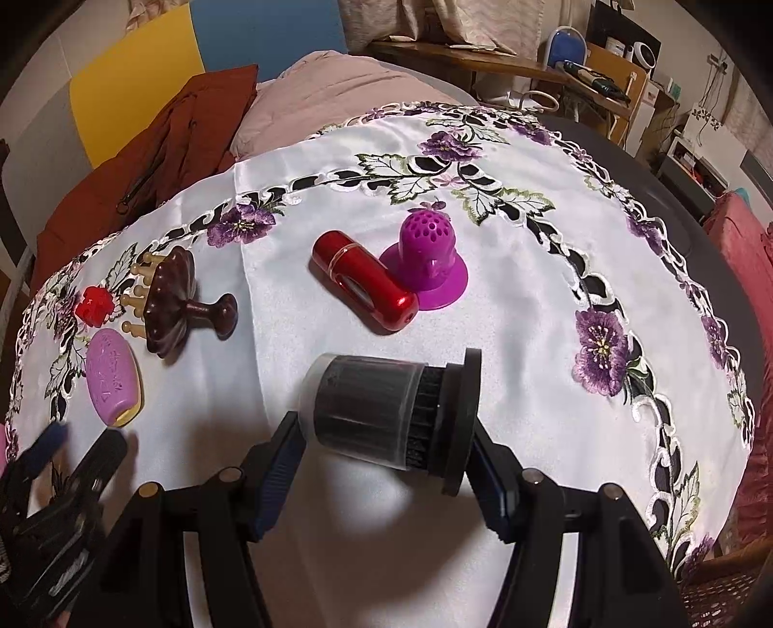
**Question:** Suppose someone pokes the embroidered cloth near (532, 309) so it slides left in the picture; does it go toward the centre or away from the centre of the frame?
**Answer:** toward the centre

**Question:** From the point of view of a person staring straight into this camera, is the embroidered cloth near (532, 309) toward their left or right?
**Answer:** left

